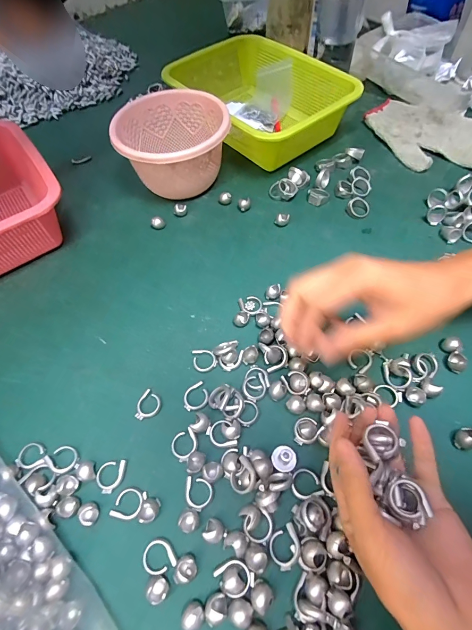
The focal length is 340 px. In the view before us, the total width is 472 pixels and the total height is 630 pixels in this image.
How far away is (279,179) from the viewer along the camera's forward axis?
0.47 metres

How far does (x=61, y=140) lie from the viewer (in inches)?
22.82

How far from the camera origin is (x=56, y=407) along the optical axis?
0.33 meters

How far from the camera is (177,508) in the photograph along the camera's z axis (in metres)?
0.28

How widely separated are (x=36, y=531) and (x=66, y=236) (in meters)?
0.34

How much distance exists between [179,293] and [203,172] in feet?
0.56

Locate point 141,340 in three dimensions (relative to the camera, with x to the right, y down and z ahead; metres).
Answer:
(-0.101, 0.027, 0.361)

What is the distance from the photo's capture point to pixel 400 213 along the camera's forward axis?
442mm

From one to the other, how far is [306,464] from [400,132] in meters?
0.50

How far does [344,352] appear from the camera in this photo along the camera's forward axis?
0.24 m

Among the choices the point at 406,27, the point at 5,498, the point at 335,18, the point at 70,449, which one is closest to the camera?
the point at 5,498

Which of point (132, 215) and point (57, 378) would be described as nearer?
point (57, 378)

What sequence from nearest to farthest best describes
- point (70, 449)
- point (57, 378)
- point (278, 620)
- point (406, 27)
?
point (278, 620), point (70, 449), point (57, 378), point (406, 27)

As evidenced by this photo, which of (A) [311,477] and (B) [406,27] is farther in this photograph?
(B) [406,27]

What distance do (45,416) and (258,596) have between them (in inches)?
9.29

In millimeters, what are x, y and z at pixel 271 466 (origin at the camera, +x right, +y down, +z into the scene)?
(29, 123, 277)

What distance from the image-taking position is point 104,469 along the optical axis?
0.964ft

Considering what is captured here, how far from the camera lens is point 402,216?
0.44 m

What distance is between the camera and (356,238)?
1.368 feet

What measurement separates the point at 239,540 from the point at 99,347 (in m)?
0.22

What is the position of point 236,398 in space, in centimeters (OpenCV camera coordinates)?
(0.0, 7.7, 31.5)

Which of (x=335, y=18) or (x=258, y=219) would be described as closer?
(x=258, y=219)

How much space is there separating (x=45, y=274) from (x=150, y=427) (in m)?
0.24
